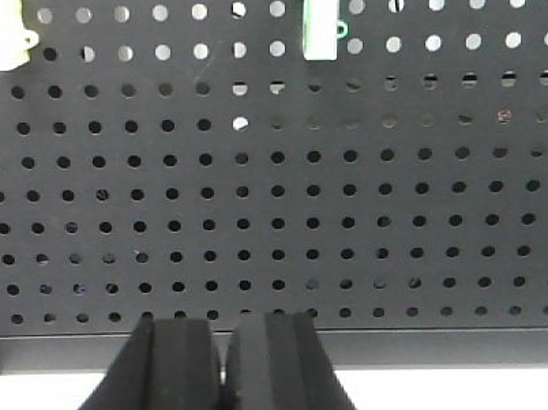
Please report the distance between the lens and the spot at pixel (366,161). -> 30.9 cm
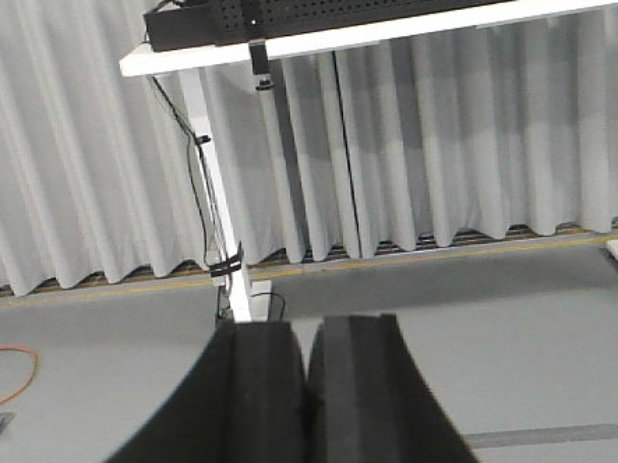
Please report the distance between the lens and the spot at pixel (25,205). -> 217.0 cm
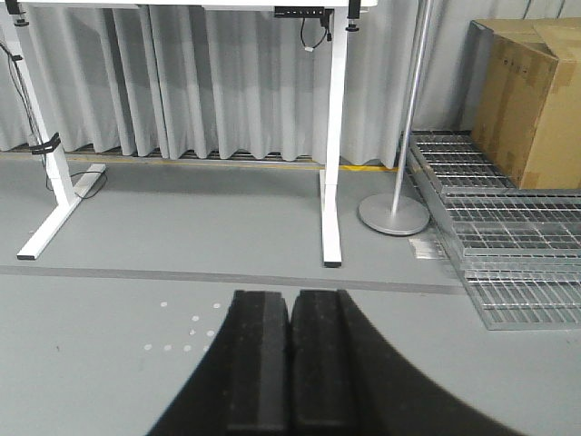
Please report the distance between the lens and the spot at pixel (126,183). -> 201.2 cm
